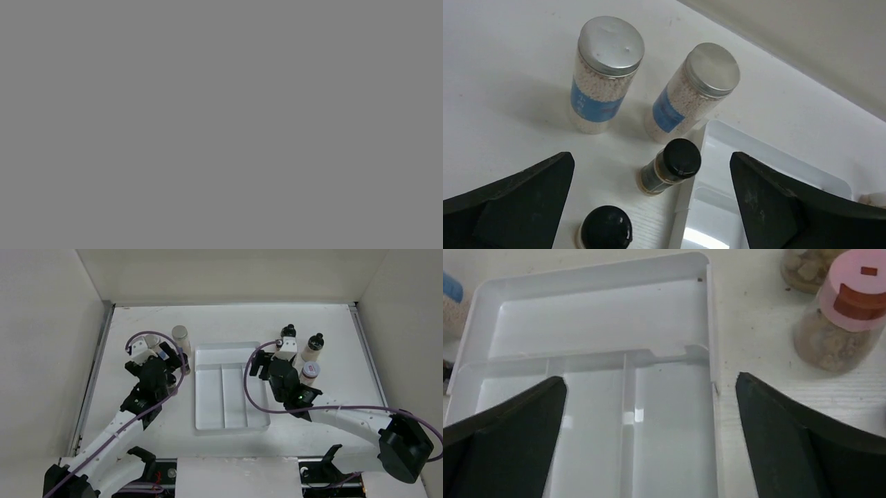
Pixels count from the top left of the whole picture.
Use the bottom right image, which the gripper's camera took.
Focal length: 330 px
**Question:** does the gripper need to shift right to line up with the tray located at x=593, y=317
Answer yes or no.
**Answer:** No

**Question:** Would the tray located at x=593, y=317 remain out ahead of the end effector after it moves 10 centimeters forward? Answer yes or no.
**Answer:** Yes

